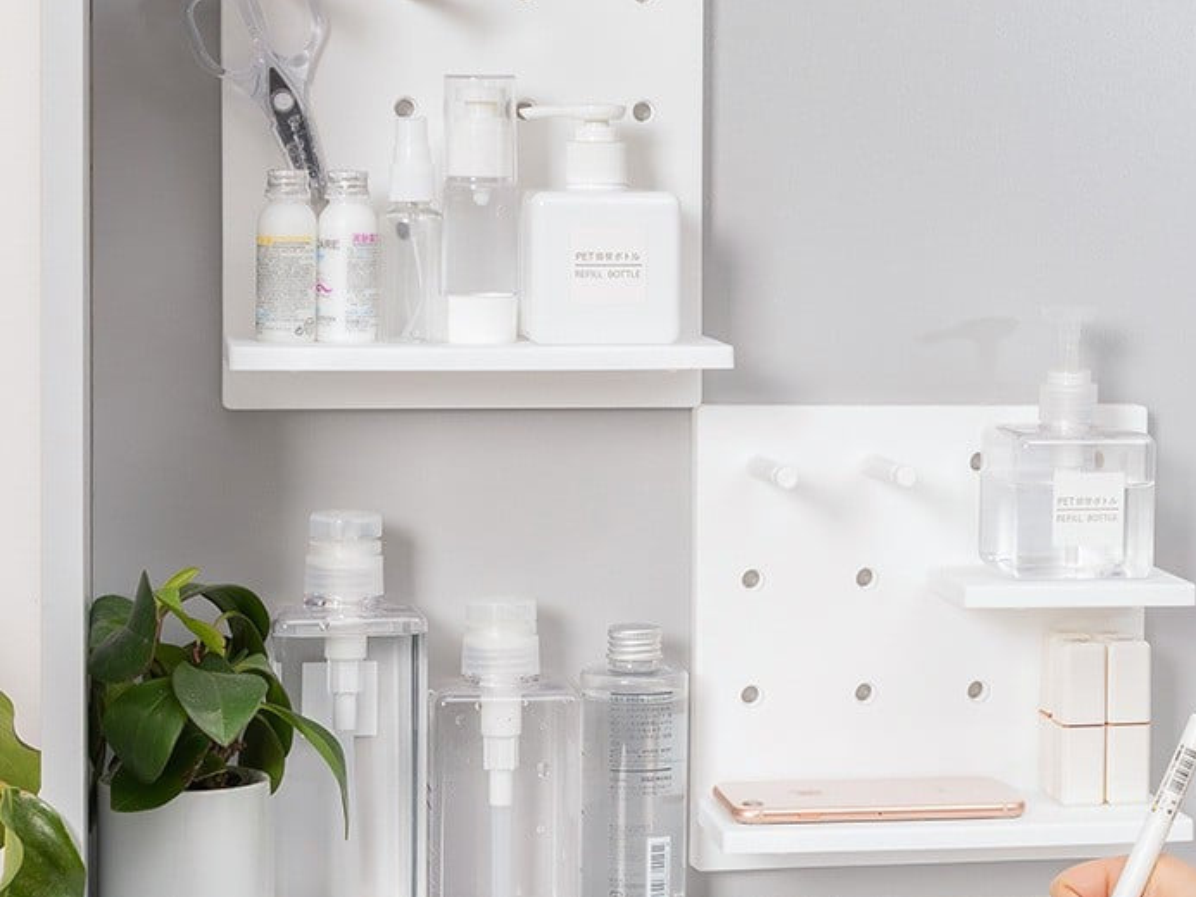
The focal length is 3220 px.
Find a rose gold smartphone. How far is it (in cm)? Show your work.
Pixel: (870, 801)
Opposite edges: (722, 801), (1022, 801)
Size in pixels = 1022 − 722 = 300 px
Real size ≈ 13.8 cm
Distance = focal length × real size / size in pixels = 3220 × 13.8 / 300 = 148.1 cm
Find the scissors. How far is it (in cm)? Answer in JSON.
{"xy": [275, 64], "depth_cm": 144.8}
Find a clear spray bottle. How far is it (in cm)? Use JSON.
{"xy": [503, 789], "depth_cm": 145.5}
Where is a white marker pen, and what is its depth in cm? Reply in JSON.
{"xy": [1145, 853], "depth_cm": 133.7}
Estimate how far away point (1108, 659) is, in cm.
151.0
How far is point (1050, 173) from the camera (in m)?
1.536
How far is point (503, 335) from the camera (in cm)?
143.2
